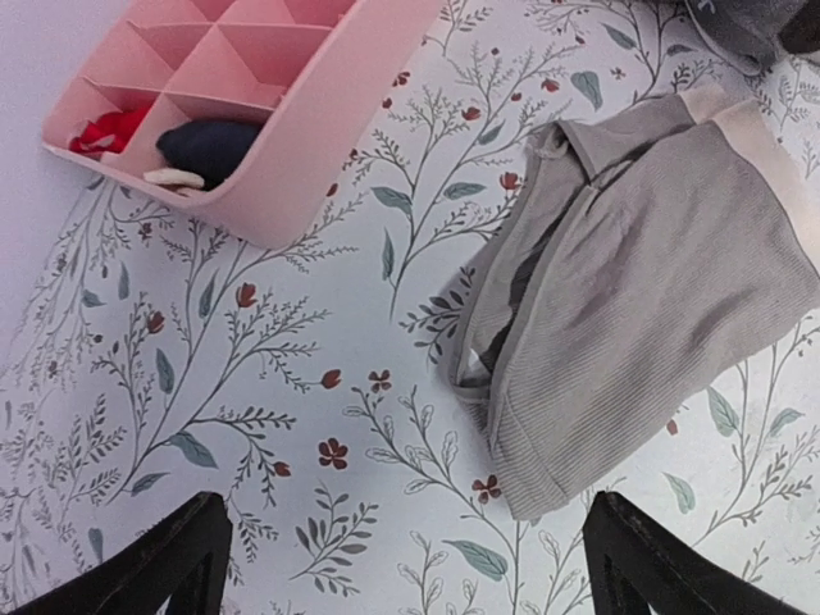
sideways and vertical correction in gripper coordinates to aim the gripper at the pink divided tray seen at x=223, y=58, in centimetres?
left: 12 cm, up: 13 cm
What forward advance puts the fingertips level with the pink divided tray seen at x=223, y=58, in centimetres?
23 cm
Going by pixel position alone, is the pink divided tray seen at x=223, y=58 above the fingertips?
yes
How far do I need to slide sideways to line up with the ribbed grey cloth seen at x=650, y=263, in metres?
right: 0.13 m
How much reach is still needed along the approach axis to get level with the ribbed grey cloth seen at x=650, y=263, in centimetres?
13 cm
